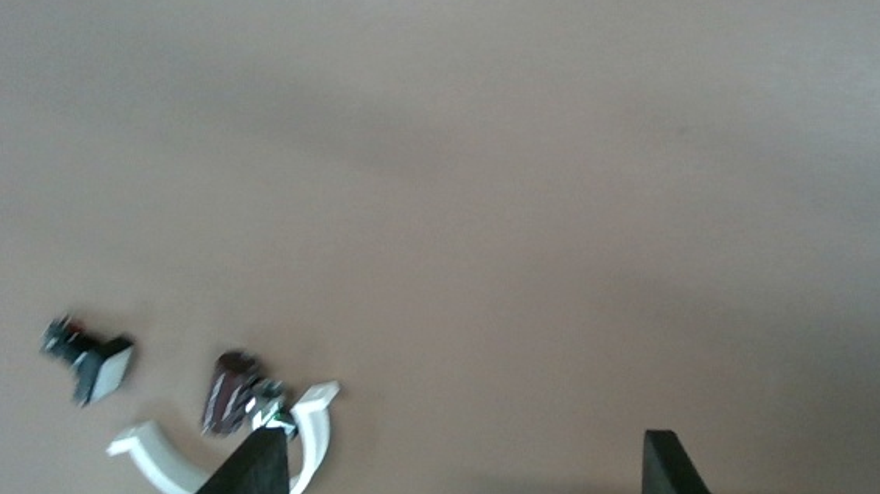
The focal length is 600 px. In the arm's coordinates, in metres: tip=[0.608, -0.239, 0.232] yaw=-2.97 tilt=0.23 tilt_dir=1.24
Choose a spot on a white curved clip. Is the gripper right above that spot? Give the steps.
White curved clip: at (143, 441)
Spot straight below the gripper: (527, 223)
Offset right in the image ≈ -0.309 m
Offset up in the image ≈ -0.183 m
Image right, in the arm's axes = (cos(yaw), sin(yaw)) = (cos(-2.97), sin(-2.97)) = (-0.985, -0.171)
Image up, in the arm's axes = (-sin(yaw), cos(yaw)) = (0.171, -0.985)
Move = offset right · image right + offset up · image up = -0.309 · (-0.985, -0.171) + (-0.183) · (0.171, -0.985) = (0.273, 0.233) m
New position = tip + move = (0.608, -0.239) + (0.273, 0.233) = (0.881, -0.006) m
Length of the move = √(0.273² + 0.233²) = 0.359 m
Lined up (within 0.02 m)? 0.359 ≥ 0.02, so no
